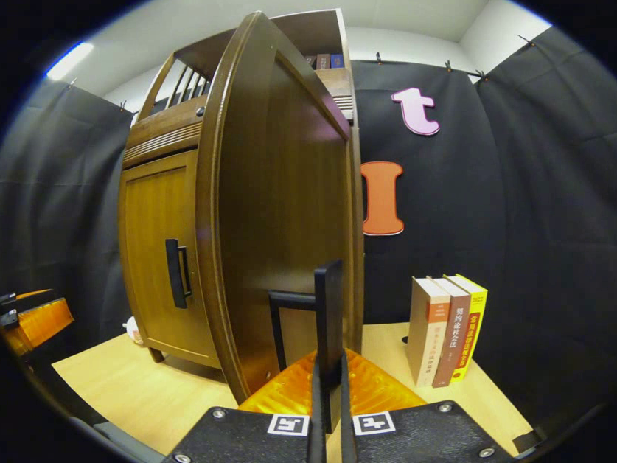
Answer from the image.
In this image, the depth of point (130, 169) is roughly 45.3 centimetres.
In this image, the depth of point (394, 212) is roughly 86.6 centimetres.
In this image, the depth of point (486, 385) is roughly 30.9 centimetres.
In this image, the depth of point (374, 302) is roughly 89.3 centimetres.
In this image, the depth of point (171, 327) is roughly 45.4 centimetres.
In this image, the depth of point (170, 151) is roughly 43.0 centimetres.
